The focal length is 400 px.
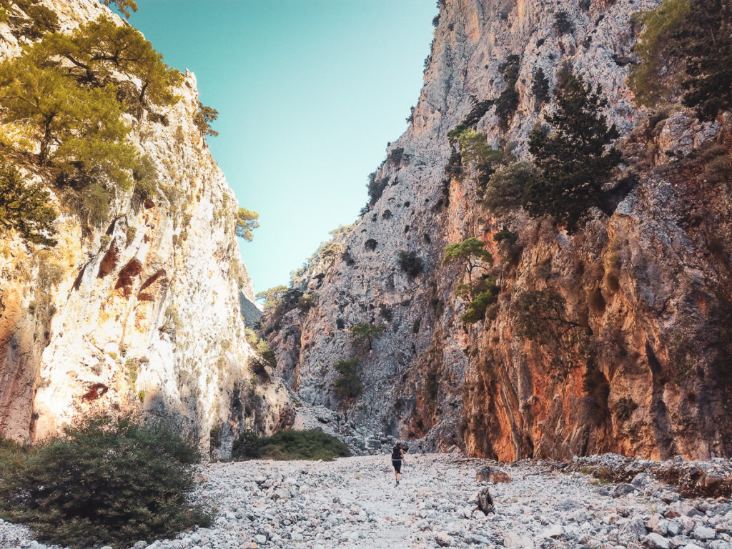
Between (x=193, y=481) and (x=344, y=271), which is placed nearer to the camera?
(x=193, y=481)

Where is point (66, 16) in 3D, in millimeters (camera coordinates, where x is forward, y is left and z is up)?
(24078, 17839, 15410)

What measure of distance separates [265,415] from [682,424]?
3339cm

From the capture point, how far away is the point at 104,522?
7.17 metres

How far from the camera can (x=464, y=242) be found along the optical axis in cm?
3638

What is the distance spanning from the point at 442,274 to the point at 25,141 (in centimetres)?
4877

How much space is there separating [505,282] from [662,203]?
38.0ft

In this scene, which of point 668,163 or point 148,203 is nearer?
point 668,163

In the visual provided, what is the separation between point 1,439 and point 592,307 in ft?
70.2

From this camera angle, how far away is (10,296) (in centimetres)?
1303

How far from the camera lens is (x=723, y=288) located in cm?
1259

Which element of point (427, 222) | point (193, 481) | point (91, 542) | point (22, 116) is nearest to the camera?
point (91, 542)

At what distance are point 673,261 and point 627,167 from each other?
18.7ft

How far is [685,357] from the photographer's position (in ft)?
40.8

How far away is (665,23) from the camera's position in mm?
21500

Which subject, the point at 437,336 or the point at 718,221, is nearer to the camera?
the point at 718,221

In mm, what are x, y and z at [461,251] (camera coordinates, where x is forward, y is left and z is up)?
(35844, -8471, 1999)

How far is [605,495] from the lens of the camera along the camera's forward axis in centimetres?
862

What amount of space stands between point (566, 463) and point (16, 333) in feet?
64.3

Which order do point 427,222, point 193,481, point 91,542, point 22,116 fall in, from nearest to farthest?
point 91,542, point 193,481, point 22,116, point 427,222

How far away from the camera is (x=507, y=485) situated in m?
11.9

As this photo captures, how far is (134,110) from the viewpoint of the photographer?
2505 centimetres

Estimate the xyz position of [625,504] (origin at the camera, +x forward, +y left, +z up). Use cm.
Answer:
(738, -474, -420)
